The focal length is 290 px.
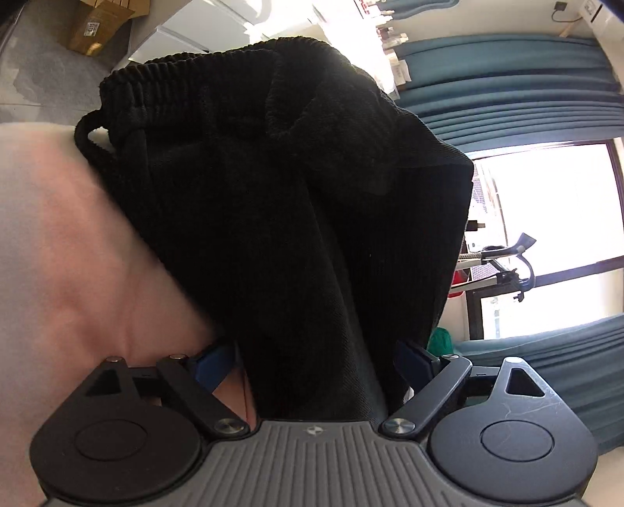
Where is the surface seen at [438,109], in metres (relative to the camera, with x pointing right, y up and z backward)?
(0.695, 0.923, -1.355)

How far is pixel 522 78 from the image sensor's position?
1.100 metres

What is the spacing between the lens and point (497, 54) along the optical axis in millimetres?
1108

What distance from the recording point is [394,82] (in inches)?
46.46

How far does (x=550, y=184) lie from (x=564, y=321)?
0.903 metres

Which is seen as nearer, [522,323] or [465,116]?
[465,116]

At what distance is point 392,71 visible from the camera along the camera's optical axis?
47.98 inches

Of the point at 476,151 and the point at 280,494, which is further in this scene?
the point at 476,151

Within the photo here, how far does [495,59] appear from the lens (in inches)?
44.14

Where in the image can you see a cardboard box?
[98,28]

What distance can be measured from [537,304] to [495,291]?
33.4 cm

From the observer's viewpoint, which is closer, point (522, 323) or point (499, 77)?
point (499, 77)

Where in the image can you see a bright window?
(553,234)

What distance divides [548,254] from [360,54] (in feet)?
5.274

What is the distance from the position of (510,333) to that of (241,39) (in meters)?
2.080

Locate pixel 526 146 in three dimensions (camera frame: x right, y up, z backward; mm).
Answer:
(1184, 711, -1208)

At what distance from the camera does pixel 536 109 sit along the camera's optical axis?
1110 mm

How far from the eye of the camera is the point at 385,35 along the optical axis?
105.2cm

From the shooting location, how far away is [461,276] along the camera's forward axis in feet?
3.998
